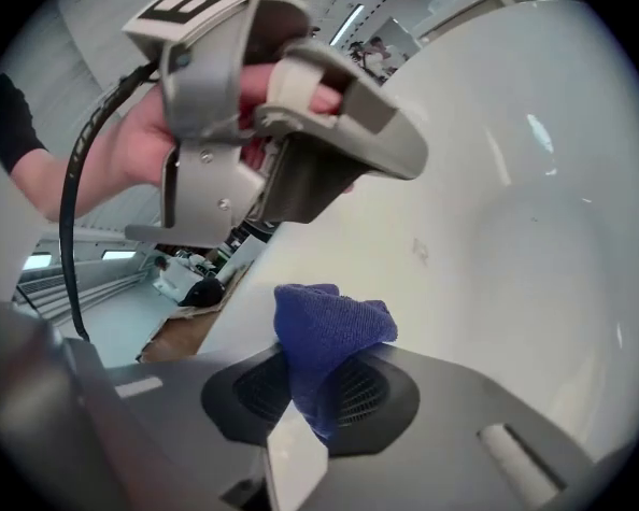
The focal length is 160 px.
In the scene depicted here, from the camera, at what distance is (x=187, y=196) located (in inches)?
2.70

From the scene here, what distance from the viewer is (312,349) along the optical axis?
0.211 feet

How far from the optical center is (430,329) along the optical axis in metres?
0.264

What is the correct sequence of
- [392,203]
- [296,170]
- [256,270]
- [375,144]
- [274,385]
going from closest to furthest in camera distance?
[274,385]
[375,144]
[296,170]
[256,270]
[392,203]

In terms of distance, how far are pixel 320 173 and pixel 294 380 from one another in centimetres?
13.4

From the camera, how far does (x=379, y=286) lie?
9.04 inches

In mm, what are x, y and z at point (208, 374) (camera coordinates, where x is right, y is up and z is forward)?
(-38, -41, 41)

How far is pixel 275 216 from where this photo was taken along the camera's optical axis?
123mm

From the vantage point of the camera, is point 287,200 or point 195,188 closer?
point 195,188

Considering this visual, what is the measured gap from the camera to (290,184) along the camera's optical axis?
0.115 meters

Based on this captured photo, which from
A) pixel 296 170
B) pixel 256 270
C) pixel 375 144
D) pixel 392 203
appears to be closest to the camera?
pixel 375 144

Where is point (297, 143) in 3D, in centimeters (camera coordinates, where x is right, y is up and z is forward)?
(-1.5, 7.9, 10.0)

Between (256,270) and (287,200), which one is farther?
(256,270)

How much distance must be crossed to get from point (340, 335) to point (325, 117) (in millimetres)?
103

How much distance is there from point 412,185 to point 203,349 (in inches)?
17.52

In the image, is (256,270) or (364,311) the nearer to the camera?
(364,311)

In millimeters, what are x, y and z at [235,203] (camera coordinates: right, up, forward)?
(-46, 28, 80)

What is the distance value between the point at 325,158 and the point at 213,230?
0.093m

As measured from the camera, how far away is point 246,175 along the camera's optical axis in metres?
0.076

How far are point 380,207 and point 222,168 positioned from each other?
0.247 meters

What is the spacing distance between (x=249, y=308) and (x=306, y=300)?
4.12 inches

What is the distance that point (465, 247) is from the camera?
378 millimetres

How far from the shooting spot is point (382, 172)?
0.363ft
